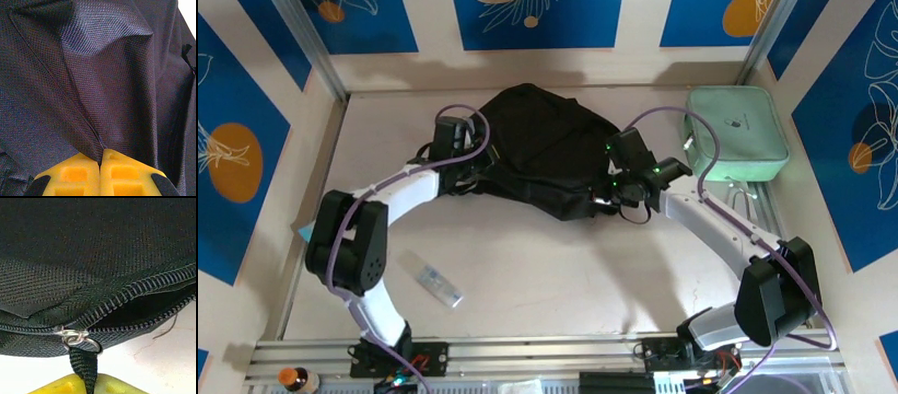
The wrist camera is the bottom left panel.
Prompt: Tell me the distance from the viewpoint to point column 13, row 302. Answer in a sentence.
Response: The estimated depth of point column 13, row 302 from the camera is 12.9 centimeters.

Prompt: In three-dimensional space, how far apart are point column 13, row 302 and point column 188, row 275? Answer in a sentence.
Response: The distance separating point column 13, row 302 and point column 188, row 275 is roughly 7.3 centimeters.

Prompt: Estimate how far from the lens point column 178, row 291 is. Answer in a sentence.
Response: Along the camera's viewing axis, point column 178, row 291 is 11.9 centimeters out.

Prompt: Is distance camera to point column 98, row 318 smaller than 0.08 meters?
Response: no

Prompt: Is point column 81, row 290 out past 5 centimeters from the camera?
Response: yes

